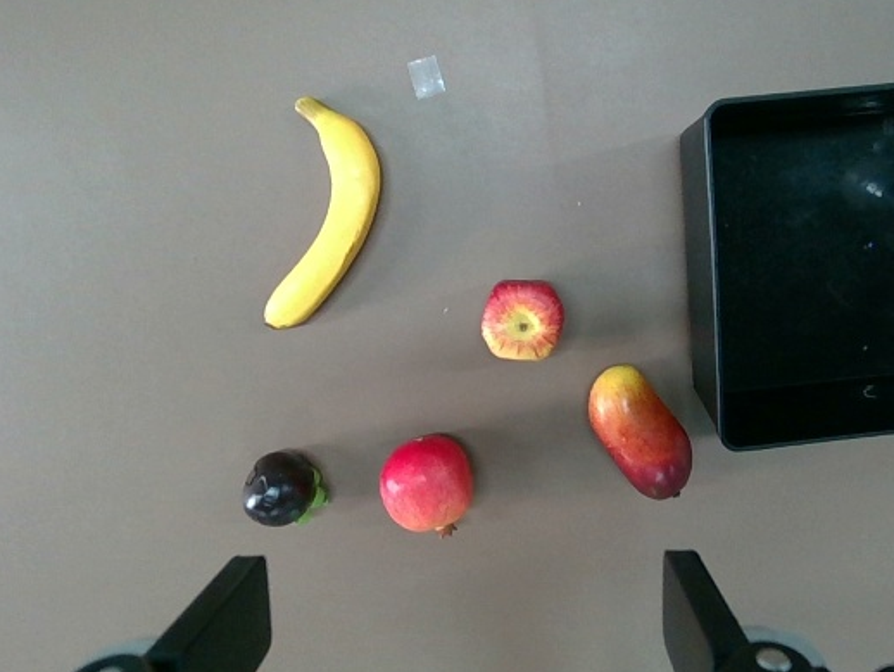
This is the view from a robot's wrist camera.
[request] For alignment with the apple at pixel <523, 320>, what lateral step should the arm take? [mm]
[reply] right by 18 mm
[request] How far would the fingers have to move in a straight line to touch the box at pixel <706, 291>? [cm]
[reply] around 36.5 cm
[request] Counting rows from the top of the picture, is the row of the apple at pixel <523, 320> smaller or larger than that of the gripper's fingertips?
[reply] smaller
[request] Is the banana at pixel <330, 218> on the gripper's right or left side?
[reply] left
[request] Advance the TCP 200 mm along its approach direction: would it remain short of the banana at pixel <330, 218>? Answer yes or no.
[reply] yes
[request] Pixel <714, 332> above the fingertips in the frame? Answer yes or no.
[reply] yes
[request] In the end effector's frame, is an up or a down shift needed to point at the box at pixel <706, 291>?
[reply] up
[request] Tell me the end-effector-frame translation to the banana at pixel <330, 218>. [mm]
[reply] left by 134 mm, then up by 106 mm, then forward by 374 mm
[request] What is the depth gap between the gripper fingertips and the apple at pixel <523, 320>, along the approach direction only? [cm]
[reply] around 35.5 cm
